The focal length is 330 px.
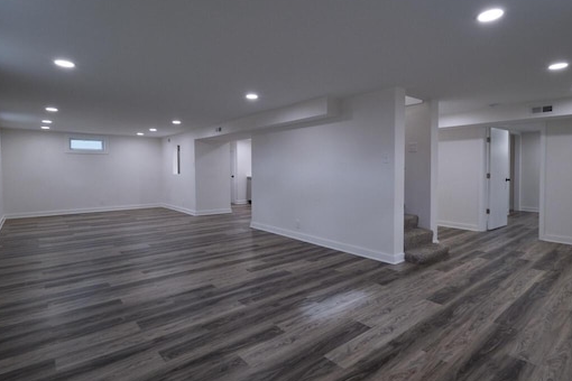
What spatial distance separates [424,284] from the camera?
11.6 ft

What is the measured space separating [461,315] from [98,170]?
1035 centimetres

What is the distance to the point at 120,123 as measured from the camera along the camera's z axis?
26.1 ft

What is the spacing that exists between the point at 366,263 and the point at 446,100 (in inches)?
111

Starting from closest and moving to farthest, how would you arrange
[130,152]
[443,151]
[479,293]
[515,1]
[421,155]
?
[515,1] → [479,293] → [421,155] → [443,151] → [130,152]

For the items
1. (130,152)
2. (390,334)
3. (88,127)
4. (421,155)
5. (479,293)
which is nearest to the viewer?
(390,334)

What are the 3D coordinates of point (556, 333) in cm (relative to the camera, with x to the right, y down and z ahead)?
(210, 111, 239)

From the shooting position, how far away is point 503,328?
249cm

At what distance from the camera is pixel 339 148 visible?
203 inches

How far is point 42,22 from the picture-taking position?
264cm

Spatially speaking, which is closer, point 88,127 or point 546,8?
point 546,8

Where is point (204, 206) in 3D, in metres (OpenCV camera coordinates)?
(-2.22, 0.46, 9.37)

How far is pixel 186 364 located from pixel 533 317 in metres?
2.81

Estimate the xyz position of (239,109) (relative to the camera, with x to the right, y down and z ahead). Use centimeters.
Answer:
(-80, -142, 600)

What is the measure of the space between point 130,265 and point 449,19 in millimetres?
4556

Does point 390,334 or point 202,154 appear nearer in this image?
point 390,334

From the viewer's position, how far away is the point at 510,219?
25.2 ft

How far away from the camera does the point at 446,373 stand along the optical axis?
6.46 feet

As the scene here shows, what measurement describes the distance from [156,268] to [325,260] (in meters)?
2.25

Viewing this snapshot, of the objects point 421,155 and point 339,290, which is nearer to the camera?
point 339,290

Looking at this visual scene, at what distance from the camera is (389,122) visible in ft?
14.3

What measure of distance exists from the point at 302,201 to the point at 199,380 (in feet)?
13.5

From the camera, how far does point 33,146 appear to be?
9330 millimetres
